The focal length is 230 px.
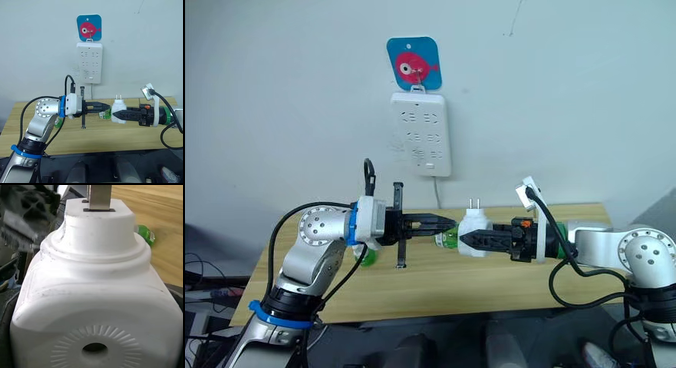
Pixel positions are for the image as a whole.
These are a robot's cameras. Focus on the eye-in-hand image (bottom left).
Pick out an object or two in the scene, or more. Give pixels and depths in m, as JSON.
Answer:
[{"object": "heater", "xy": [97, 304], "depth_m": 0.066}]

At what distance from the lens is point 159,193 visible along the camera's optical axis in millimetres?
498

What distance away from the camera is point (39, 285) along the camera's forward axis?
7.0 centimetres

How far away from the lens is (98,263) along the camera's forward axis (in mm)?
68

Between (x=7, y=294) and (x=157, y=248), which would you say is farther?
(x=157, y=248)

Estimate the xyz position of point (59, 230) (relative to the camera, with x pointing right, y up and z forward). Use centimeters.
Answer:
(-1.1, 1.6, 8.2)

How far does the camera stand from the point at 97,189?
72mm

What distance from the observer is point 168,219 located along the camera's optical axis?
450mm

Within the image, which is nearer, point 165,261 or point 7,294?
point 7,294

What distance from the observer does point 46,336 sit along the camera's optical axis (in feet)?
0.231

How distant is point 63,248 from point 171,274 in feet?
1.152

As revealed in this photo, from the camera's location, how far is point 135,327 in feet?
0.235

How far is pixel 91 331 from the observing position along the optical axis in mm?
72

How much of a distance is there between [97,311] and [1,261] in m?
0.244

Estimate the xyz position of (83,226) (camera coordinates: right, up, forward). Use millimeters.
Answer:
(-2, 14, 67)

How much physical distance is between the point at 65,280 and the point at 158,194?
0.488 m

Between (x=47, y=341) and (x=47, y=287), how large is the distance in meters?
0.017
